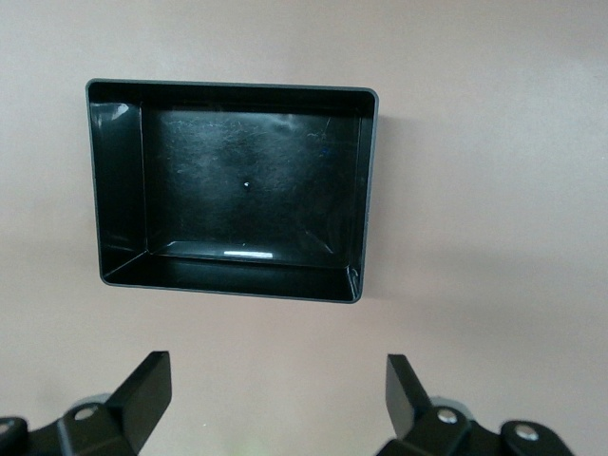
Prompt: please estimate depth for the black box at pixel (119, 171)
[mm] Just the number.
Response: 457

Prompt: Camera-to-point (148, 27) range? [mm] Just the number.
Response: 475

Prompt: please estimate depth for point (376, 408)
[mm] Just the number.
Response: 569

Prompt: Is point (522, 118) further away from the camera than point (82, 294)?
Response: No.

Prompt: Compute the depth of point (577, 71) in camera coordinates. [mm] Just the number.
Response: 452

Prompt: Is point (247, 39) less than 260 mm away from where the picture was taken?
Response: No.

